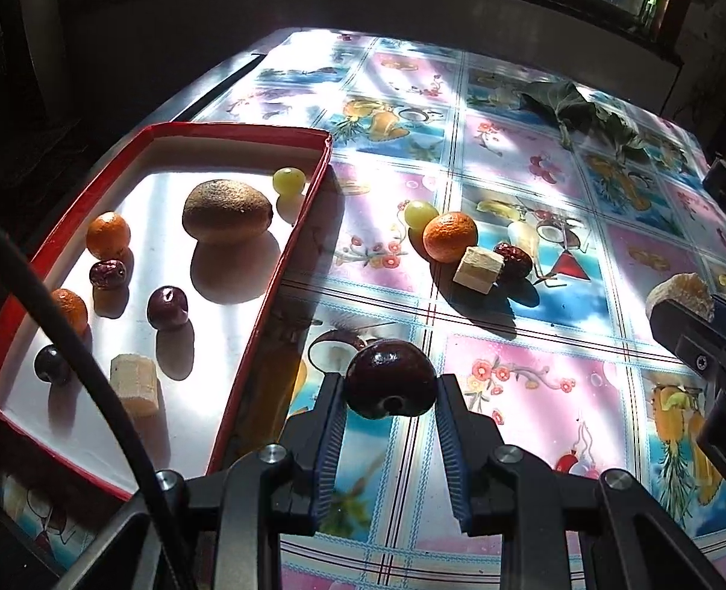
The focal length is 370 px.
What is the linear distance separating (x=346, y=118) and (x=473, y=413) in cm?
35.5

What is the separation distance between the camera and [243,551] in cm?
5.2

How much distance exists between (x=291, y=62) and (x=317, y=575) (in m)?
0.58

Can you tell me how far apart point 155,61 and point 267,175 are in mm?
1562

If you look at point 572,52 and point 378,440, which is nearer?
point 378,440

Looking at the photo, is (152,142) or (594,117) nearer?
(152,142)

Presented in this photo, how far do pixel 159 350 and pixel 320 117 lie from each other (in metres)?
0.29

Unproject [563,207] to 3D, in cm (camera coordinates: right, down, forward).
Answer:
(18.1, -8.0, 29.7)

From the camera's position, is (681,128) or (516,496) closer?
(516,496)

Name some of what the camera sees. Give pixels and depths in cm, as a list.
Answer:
- green grape [290, 180]: 26.7 cm
- pale chunk [134, 376]: 16.2 cm
- red tray [269, 296]: 19.3 cm
- brown kiwi [228, 212]: 22.3 cm
- red date [514, 260]: 23.3 cm
- dark red plum [390, 378]: 11.5 cm

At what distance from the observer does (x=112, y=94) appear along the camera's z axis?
4.406 ft

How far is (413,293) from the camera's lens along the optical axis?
236 mm

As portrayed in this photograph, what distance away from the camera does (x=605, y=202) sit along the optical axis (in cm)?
31.0

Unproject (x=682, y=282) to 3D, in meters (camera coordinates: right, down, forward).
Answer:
(0.135, -0.004, 0.115)

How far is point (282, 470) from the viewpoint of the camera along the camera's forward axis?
76 millimetres

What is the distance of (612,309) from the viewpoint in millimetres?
233

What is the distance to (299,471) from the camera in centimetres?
7.7

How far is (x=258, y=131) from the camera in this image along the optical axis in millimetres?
301
